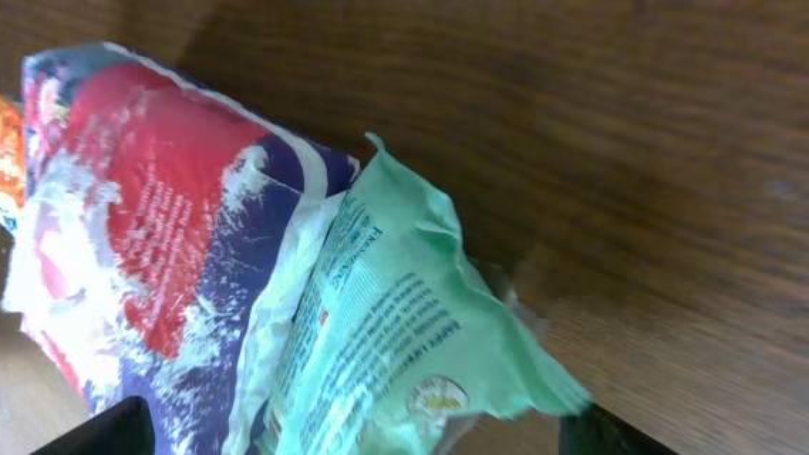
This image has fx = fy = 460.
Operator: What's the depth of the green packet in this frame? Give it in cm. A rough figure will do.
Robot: In camera coordinates, the green packet has a depth of 11 centimeters.
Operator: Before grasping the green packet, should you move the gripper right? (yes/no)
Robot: Yes
